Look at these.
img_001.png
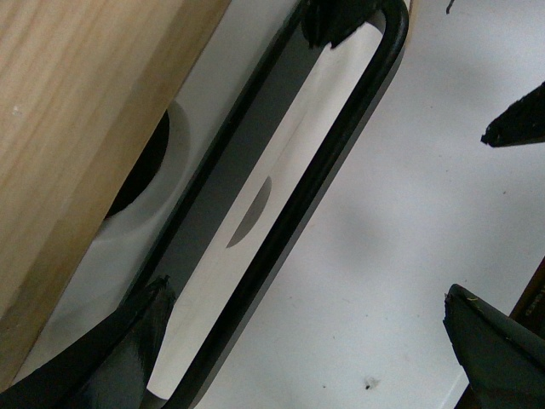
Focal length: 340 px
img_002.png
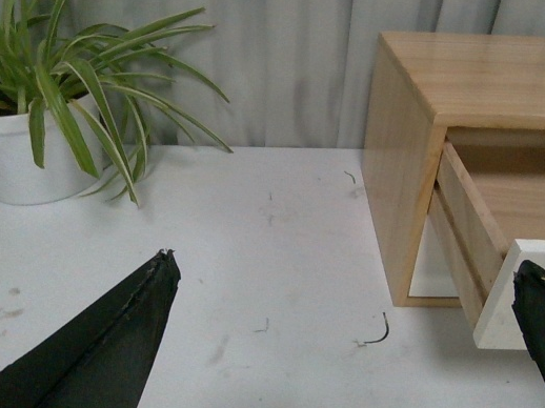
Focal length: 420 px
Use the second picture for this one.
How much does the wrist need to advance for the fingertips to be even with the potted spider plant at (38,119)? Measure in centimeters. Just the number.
30.0

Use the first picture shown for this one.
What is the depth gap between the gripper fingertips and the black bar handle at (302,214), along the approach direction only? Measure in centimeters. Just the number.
0.8

